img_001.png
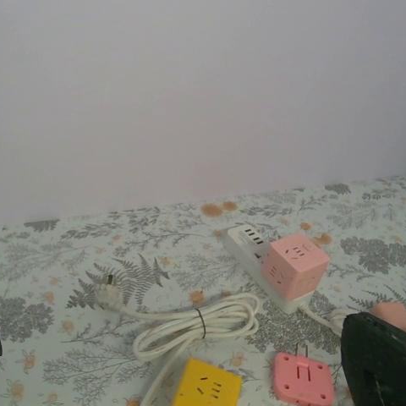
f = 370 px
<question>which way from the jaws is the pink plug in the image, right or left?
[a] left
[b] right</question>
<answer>b</answer>
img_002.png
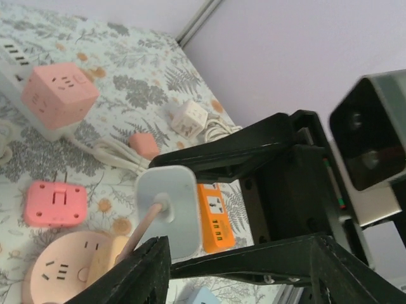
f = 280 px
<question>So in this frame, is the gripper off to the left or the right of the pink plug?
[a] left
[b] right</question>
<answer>b</answer>
